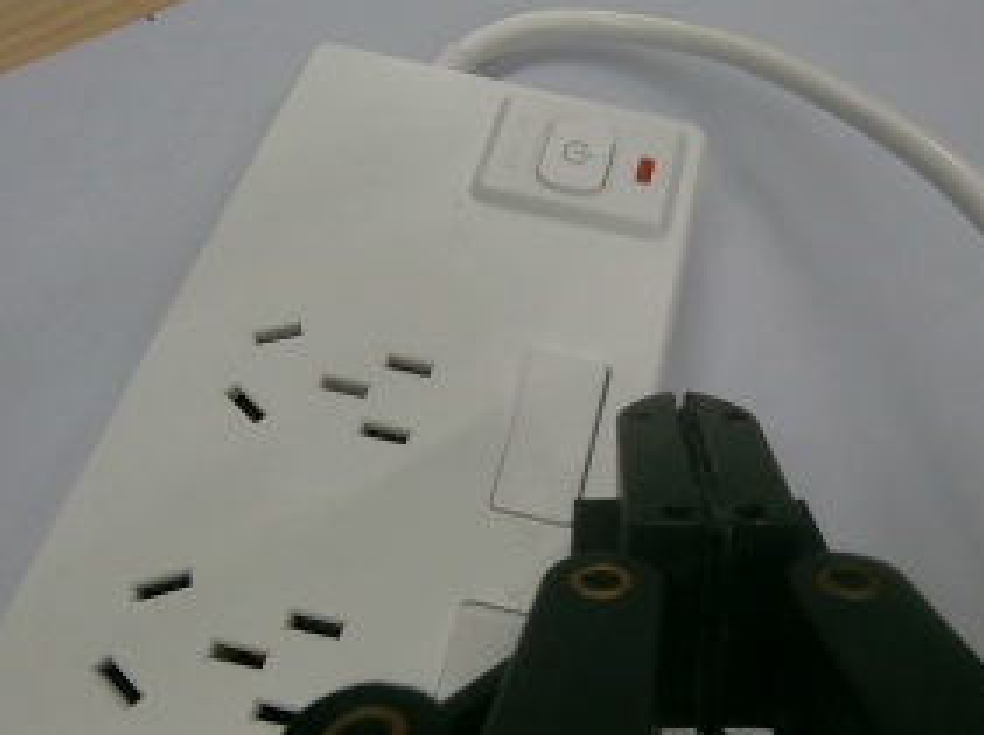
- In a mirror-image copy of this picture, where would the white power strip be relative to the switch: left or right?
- right
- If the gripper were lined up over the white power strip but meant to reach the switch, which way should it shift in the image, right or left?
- right
